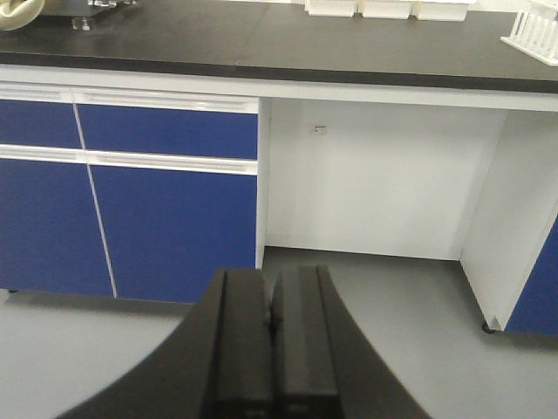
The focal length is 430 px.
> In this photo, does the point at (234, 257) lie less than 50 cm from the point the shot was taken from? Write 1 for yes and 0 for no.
0
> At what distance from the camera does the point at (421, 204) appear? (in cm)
133.3
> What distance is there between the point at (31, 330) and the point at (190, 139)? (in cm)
70.2
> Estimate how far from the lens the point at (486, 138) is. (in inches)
47.3
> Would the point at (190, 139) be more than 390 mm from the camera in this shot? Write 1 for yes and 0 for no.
1
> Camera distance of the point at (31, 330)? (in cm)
116.1
